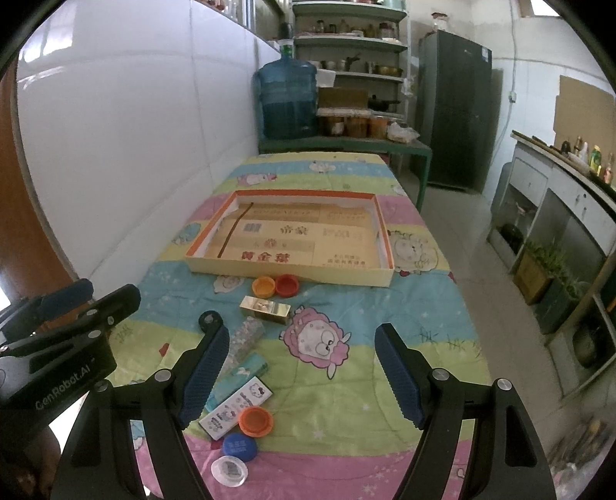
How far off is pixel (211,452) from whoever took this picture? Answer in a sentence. The z-distance from the camera to pixel (211,452) is 6.2 inches.
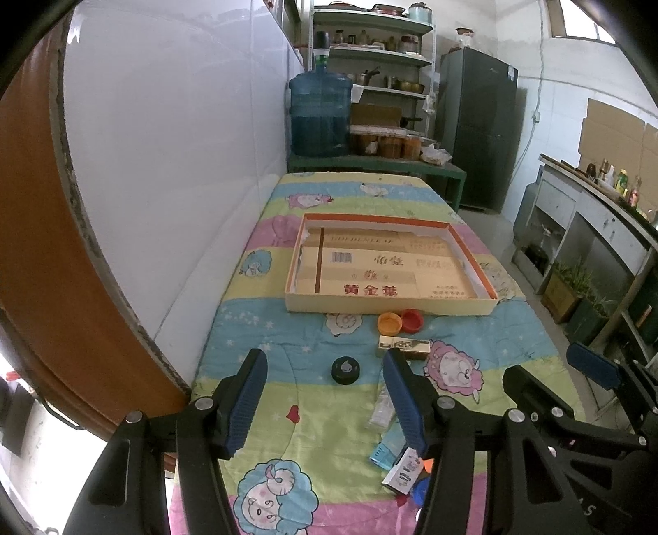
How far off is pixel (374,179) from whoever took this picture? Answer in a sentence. The z-distance from the camera to pixel (374,179) is 30.0 inches.
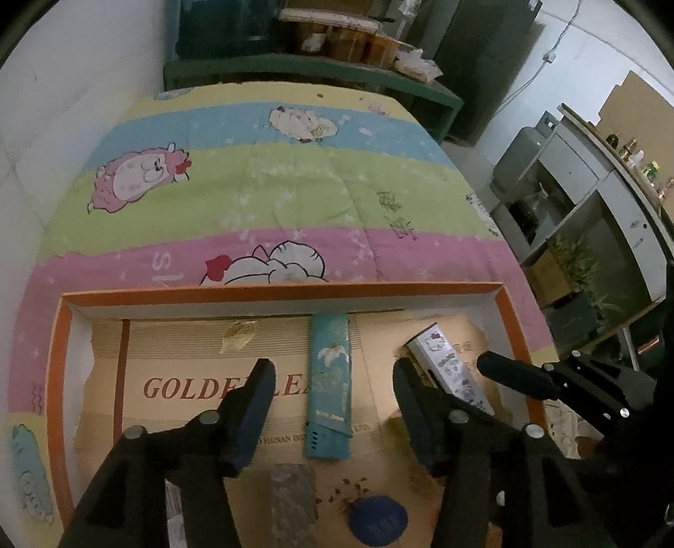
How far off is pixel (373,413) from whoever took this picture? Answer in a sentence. The z-distance from the camera to pixel (373,413) is 5.4 inches.
